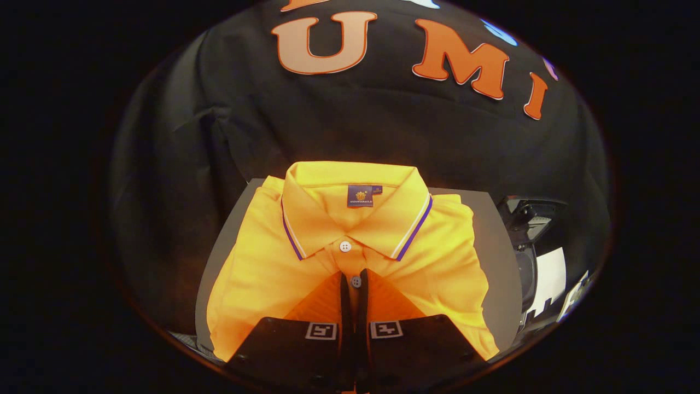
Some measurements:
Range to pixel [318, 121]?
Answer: 55.5 cm
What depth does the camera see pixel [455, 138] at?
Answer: 56.0 cm
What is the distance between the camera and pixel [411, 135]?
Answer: 57.9 cm
